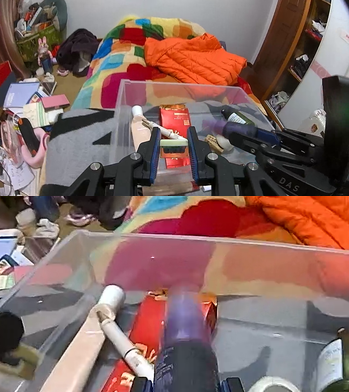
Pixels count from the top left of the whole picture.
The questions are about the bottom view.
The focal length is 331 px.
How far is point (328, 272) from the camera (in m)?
0.208
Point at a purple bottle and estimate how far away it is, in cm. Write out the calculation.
Position in the image: (186, 380)
Opposite edges: (154, 380), (219, 380)
Size in the image = 219 - 154 = 65 px
Physical size ~ 2.4 cm
Distance = focal length * physical size / size in the image = 331 * 2.4 / 65 = 12.2 cm
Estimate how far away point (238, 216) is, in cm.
51.6
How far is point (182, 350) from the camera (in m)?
0.128
